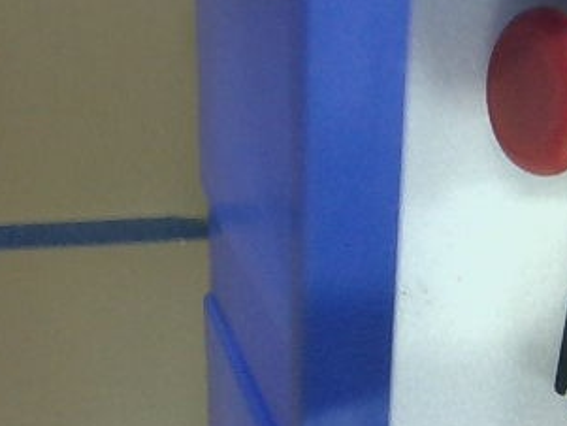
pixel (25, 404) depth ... 35cm.
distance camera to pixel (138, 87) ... 31cm.
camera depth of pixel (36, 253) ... 33cm.
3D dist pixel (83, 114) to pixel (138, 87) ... 2cm.
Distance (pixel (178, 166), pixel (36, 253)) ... 6cm.
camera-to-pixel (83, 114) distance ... 31cm.
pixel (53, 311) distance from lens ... 34cm.
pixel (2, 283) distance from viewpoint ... 33cm.
